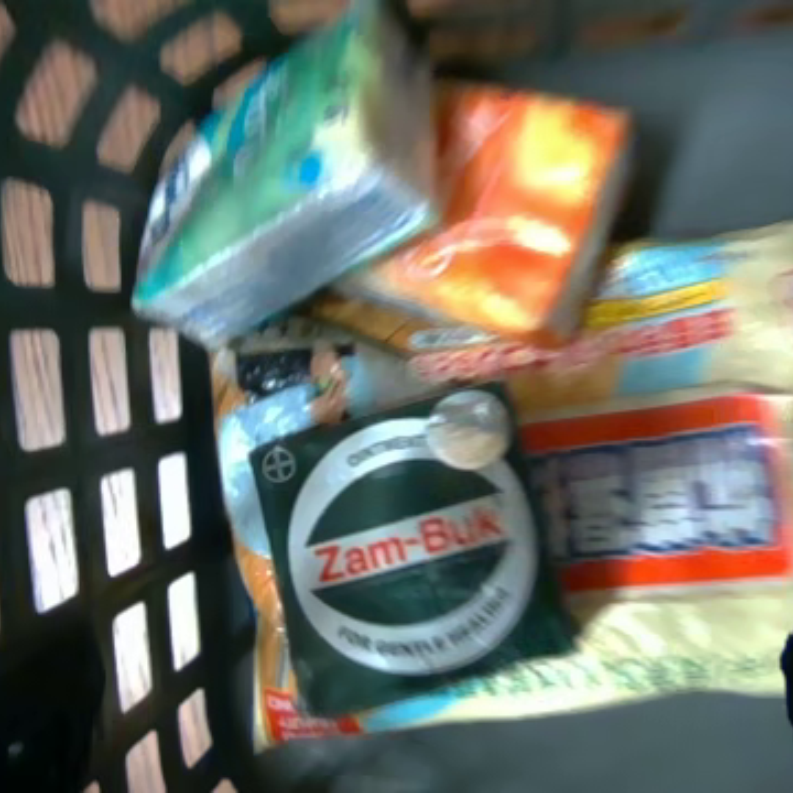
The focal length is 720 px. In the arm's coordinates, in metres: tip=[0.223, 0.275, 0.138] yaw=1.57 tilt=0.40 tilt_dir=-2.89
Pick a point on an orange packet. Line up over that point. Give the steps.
Orange packet: pixel (496, 276)
Going straight down, the gripper lands at: (460, 534)
Error right in the picture: about 0.007 m
Error up in the picture: about 0.056 m
Picture right, in the arm's axes = (cos(yaw), sin(yaw)) = (cos(1.57), sin(1.57)) = (0.001, 1.000)
Picture up, in the arm's axes = (-sin(yaw), cos(yaw)) = (-1.000, 0.001)
Move = error right * picture right + error up * picture up = 0.007 * (0.001, 1.000) + 0.056 * (-1.000, 0.001) = (-0.056, 0.007) m
Goal = tip + move = (0.223, 0.275) + (-0.056, 0.007) = (0.167, 0.282) m
Distance to move = sqrt((-0.056)^2 + 0.007^2) = 0.056 m
Lined up before moving (within 0.02 m)? 0.056 >= 0.02, so no
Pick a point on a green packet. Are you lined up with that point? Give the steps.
Green packet: pixel (417, 582)
Going straight down, the gripper lands at: (460, 534)
Error right in the picture: about -0.009 m
Error up in the picture: about -0.011 m
Picture right, in the arm's axes = (cos(yaw), sin(yaw)) = (cos(1.57), sin(1.57)) = (0.001, 1.000)
Picture up, in the arm's axes = (-sin(yaw), cos(yaw)) = (-1.000, 0.001)
Move = error right * picture right + error up * picture up = -0.009 * (0.001, 1.000) + (-0.011) * (-1.000, 0.001) = (0.011, -0.009) m
Goal = tip + move = (0.223, 0.275) + (0.011, -0.009) = (0.234, 0.266) m
Distance to move = sqrt(0.011^2 + (-0.009)^2) = 0.014 m
Lined up (within 0.02 m)? 0.014 < 0.02, so yes
